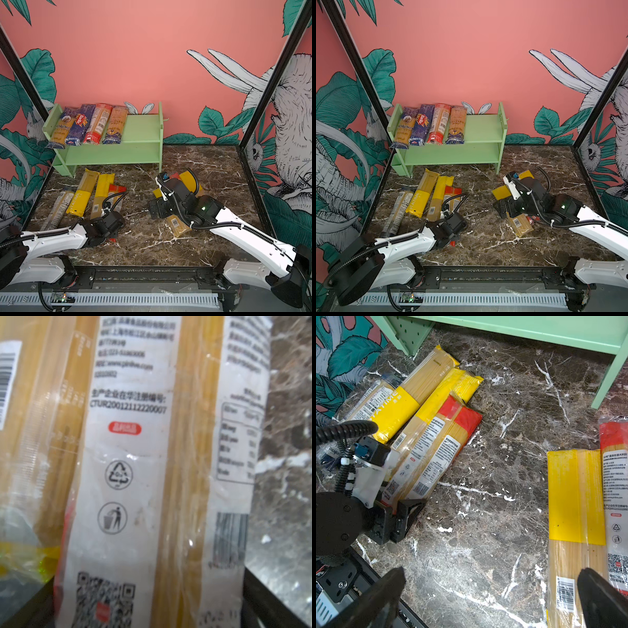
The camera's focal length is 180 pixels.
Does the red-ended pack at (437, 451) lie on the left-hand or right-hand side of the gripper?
Left.
